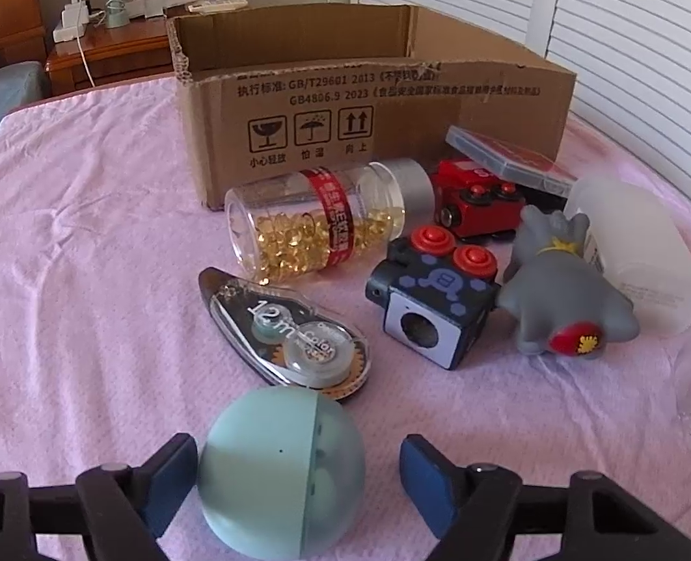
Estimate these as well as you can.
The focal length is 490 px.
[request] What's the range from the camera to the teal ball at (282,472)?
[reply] 12.0 centimeters
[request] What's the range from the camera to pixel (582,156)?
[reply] 37.0 centimeters
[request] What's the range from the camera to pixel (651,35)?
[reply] 48.1 centimeters
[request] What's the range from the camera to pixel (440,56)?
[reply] 43.8 centimeters
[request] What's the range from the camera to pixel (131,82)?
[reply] 43.3 centimeters
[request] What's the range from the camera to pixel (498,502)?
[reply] 8.1 centimeters
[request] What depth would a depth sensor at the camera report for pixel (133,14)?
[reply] 96.0 centimeters
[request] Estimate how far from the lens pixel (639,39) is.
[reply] 50.1 centimeters
